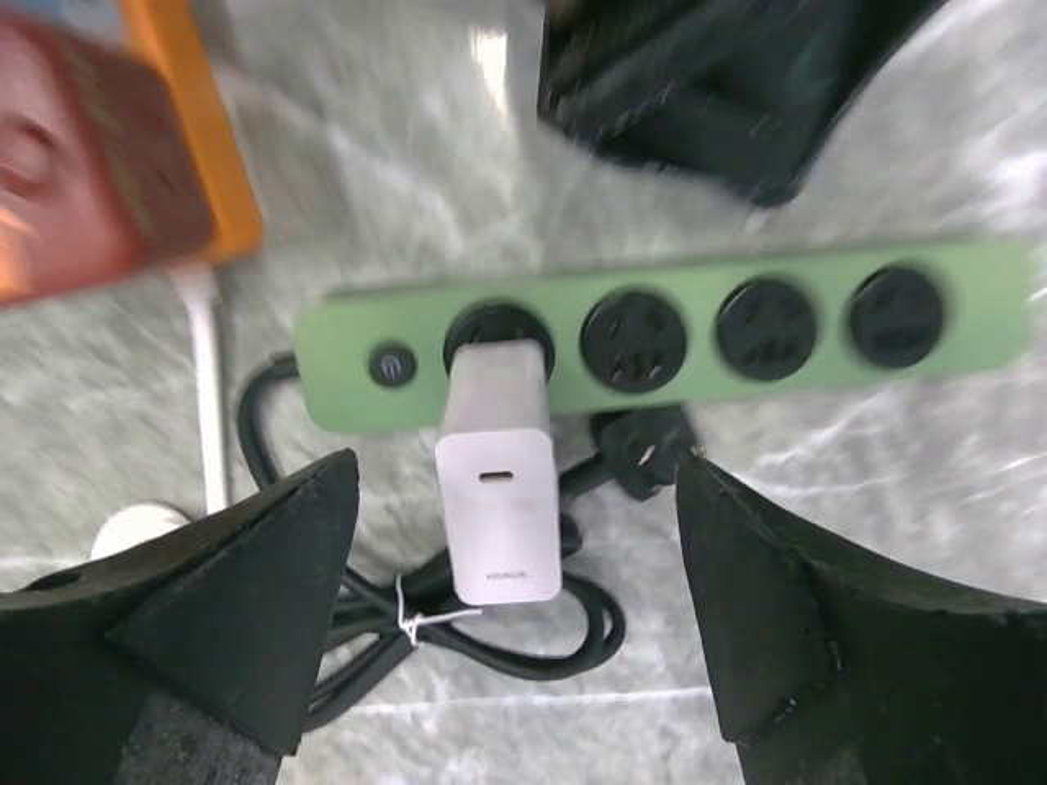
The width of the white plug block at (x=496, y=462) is 2.9 centimeters.
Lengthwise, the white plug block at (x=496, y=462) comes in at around 7.7 centimeters.
